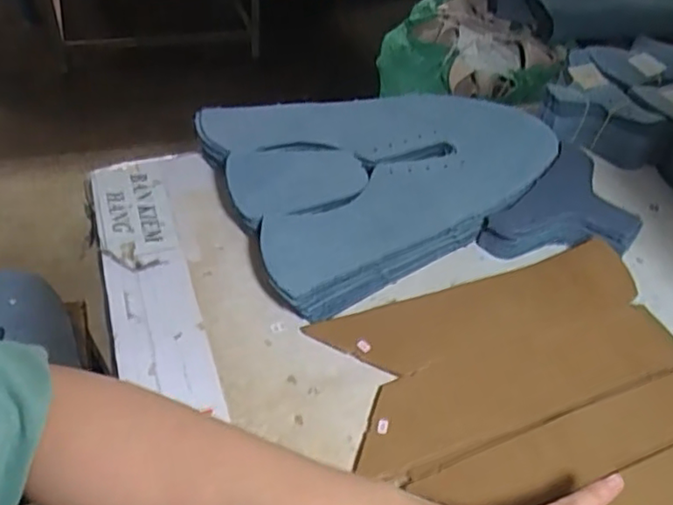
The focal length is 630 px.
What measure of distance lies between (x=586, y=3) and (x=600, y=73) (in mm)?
711

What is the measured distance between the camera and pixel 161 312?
1.377 ft

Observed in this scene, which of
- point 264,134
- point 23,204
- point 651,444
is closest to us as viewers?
point 651,444

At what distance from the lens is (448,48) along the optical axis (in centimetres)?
116.3

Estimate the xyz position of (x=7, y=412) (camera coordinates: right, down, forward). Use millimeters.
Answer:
(-156, 76, 297)

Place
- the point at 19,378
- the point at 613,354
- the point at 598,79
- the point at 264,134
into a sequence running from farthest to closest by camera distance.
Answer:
the point at 598,79 → the point at 264,134 → the point at 613,354 → the point at 19,378

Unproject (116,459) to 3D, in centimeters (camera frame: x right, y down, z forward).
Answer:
(-9.9, 9.3, 28.4)

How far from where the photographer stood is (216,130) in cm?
52.0

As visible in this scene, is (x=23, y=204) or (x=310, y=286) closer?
(x=310, y=286)

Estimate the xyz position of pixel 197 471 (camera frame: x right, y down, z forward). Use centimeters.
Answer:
(-6.1, 9.7, 27.8)

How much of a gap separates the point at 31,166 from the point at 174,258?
5.423 feet

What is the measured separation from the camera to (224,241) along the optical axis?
1.525 feet

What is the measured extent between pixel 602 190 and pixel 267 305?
301 mm

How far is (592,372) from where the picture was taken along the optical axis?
0.398 metres

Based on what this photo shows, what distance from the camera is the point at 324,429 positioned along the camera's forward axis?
368mm

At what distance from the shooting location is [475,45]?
45.67 inches

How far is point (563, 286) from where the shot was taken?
0.457m

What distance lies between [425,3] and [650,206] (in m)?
0.846

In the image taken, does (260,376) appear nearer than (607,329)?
Yes

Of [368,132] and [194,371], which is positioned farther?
[368,132]

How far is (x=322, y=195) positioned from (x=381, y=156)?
3.14 inches

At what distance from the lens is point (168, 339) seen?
0.401 m

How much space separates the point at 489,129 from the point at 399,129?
0.289ft
